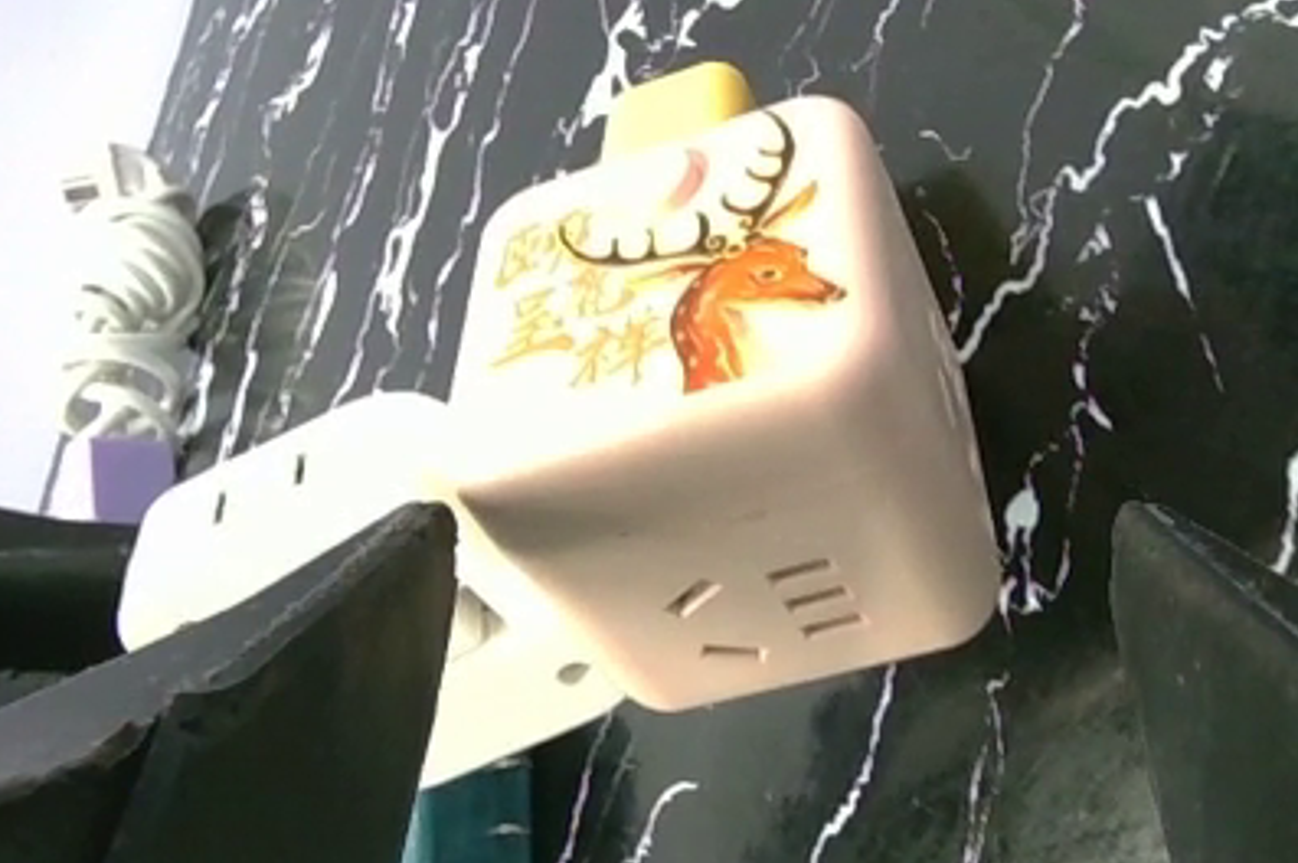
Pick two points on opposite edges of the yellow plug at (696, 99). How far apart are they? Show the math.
Real size ≈ 2.3 cm
Endpoints: (607, 129), (747, 83)
Apparent size = √((747 - 607)² + (129 - 83)²) = 147 px
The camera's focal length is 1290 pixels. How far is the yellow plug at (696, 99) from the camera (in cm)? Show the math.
Distance from the camera = focal length · real size / apparent size = 1290 · 2.3 / 147 = 20.2 cm
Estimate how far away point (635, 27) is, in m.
0.313
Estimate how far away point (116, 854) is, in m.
0.075
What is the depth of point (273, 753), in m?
0.097
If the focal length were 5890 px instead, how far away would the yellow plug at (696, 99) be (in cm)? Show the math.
Distance from the camera = focal length · real size / apparent size = 5890 · 2.3 / 147 = 92.2 cm
